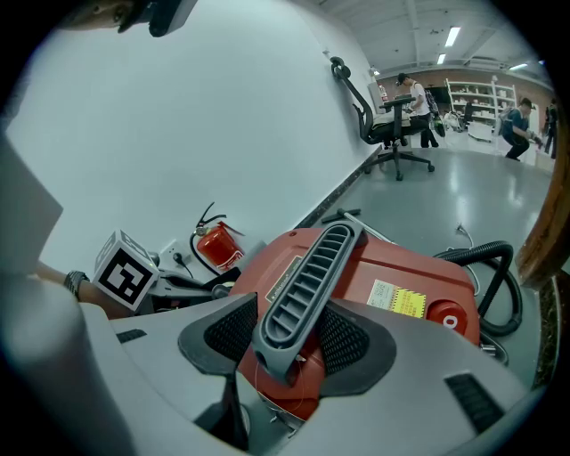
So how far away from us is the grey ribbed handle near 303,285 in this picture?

About 102 millimetres.

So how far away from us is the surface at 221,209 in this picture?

About 549 millimetres.

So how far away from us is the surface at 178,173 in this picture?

About 409 millimetres.

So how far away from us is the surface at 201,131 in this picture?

About 418 millimetres.

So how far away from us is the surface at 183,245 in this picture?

About 469 millimetres.

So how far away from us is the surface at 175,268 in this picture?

About 448 millimetres.

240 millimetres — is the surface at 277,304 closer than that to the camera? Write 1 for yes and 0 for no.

1

